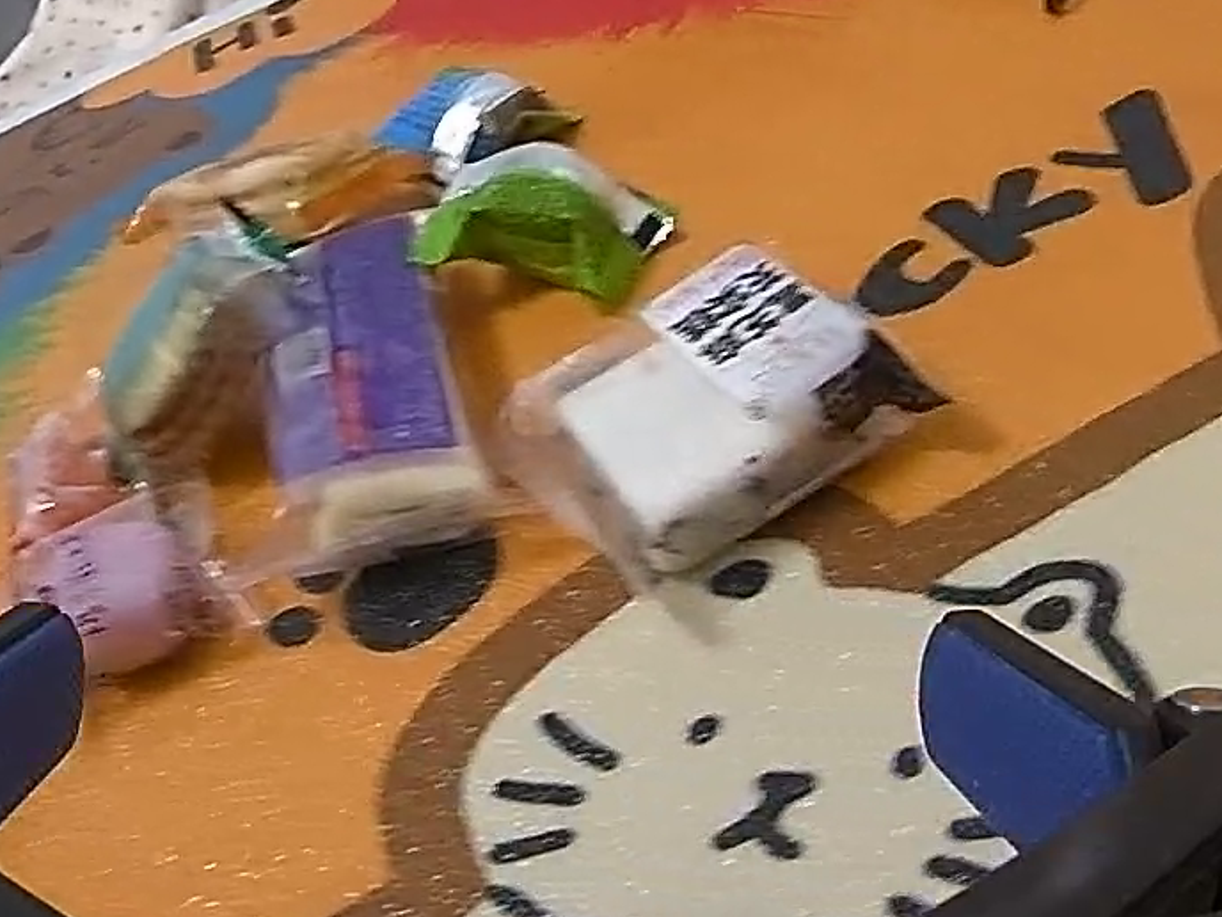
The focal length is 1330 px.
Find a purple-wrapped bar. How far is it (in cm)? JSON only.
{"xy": [366, 382], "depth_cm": 29.6}
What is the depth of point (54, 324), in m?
0.438
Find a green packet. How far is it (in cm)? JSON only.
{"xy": [544, 231], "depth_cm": 33.4}
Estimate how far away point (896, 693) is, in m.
0.217
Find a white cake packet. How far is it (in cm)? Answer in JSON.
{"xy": [704, 418], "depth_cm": 25.3}
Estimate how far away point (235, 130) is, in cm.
50.9
